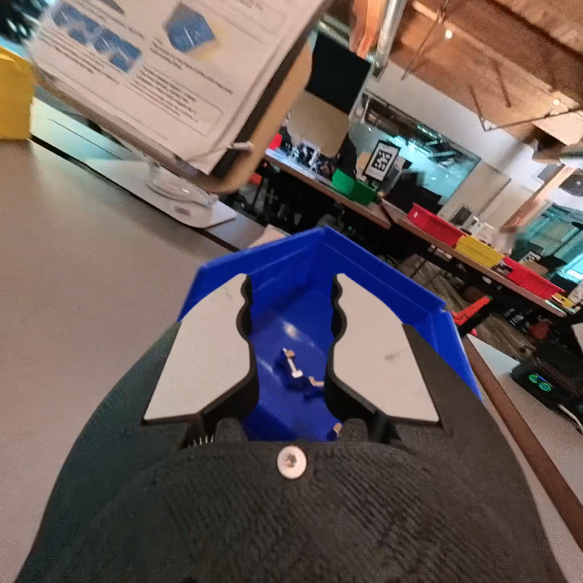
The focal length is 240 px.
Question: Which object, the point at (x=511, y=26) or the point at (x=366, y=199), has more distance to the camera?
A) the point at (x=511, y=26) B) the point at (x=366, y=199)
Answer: A) the point at (x=511, y=26)

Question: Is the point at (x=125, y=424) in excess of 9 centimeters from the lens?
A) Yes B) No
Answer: B) No

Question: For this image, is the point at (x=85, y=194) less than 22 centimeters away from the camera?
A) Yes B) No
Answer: B) No

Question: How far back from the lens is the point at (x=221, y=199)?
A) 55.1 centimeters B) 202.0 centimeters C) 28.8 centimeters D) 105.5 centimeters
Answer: B) 202.0 centimeters

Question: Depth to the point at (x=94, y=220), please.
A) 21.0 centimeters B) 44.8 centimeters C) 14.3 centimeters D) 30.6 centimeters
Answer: D) 30.6 centimeters

